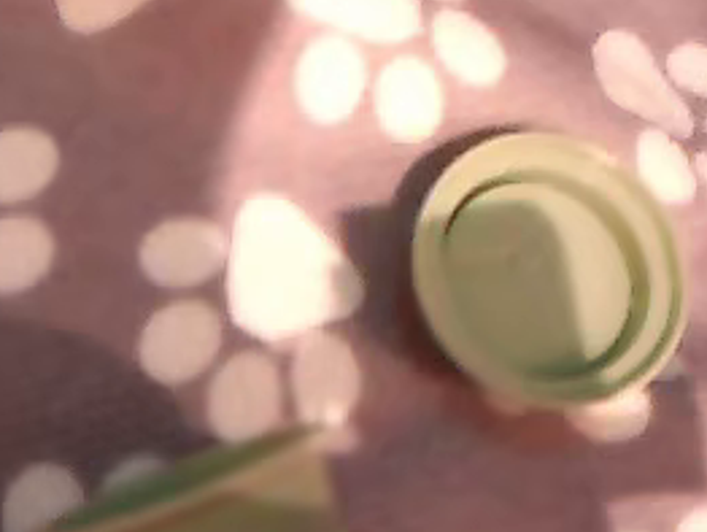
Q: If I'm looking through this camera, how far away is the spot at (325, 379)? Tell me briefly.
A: Around 154mm.
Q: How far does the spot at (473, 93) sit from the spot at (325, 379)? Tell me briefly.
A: ~45mm
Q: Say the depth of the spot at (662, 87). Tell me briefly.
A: Close to 188mm.
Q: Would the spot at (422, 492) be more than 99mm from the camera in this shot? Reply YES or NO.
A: YES
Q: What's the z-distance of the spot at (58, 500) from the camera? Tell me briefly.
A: I'd say 136mm.
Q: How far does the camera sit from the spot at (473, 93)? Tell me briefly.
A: Depth: 169mm.
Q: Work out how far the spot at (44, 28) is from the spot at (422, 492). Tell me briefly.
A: Looks like 75mm.
